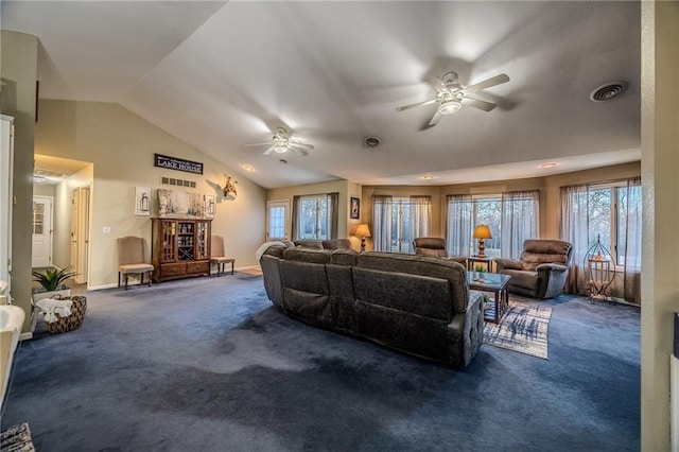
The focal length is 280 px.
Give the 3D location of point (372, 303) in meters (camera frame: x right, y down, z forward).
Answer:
(0.33, 0.77, 2.74)

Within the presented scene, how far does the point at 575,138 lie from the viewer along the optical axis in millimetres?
3660

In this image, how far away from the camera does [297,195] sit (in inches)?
294

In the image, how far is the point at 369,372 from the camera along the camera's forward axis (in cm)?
228

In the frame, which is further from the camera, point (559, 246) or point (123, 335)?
point (559, 246)

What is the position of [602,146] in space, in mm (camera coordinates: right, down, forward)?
(3561, -1072, 3758)

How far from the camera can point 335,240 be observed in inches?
231

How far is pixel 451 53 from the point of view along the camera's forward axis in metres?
2.69

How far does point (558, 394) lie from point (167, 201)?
22.2ft

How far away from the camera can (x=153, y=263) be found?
581cm

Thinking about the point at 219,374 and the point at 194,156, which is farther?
the point at 194,156

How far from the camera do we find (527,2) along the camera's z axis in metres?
2.14

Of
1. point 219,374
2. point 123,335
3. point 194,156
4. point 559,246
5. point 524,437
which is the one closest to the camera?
point 524,437

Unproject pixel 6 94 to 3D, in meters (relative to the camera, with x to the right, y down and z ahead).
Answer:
(-3.32, -1.31, 2.77)

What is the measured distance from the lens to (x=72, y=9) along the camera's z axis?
2.65 metres

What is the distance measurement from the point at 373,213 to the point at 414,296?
4767mm

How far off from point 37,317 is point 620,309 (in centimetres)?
786

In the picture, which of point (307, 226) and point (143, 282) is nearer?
point (143, 282)

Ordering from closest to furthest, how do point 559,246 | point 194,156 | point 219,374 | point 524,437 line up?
point 524,437
point 219,374
point 559,246
point 194,156

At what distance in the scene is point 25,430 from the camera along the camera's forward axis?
63.1 inches

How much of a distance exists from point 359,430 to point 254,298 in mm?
3257

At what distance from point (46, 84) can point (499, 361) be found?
685 centimetres

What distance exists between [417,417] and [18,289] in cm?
402
